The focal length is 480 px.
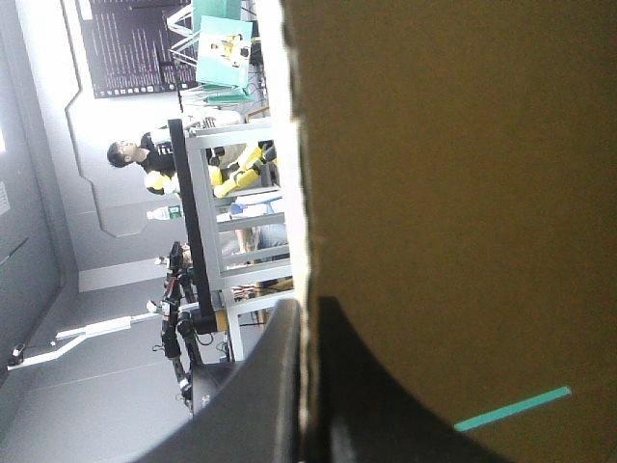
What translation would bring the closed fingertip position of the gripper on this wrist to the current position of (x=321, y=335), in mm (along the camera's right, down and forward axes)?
(2, -6, -23)

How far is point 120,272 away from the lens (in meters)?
5.277

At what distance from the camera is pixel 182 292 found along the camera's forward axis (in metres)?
2.265

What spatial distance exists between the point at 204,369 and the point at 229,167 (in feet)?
6.438

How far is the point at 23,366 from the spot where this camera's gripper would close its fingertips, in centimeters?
245.4

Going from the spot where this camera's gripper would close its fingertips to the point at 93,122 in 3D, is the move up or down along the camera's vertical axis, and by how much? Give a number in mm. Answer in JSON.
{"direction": "up", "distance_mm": 877}

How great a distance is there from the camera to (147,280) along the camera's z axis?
5.340 meters

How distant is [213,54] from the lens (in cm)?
279.5

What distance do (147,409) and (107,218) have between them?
2368 millimetres

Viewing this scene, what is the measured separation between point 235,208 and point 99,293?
198.0 cm

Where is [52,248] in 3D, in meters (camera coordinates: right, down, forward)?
(-2.644, 0.428, 5.043)

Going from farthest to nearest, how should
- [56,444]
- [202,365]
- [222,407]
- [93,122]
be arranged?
[93,122]
[56,444]
[202,365]
[222,407]

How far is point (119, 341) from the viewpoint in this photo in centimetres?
420.1

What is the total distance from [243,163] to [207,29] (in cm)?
109.6

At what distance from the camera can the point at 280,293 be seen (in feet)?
6.770

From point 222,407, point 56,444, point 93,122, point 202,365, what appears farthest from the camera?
point 93,122

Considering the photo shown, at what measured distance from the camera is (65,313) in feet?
15.948

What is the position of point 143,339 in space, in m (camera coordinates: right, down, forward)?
(-1.419, 1.155, 4.211)

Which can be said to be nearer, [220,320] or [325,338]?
[325,338]

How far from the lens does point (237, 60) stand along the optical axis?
2.832 meters

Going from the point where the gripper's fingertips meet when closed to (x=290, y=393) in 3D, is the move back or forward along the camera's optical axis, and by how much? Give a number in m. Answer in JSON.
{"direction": "back", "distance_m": 0.042}

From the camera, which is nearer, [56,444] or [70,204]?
[56,444]

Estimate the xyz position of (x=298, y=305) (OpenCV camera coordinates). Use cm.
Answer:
(-0.2, 2.3, 11.2)

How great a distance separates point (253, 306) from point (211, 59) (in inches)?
60.63

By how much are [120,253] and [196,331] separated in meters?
3.610

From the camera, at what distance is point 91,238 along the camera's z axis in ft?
16.986
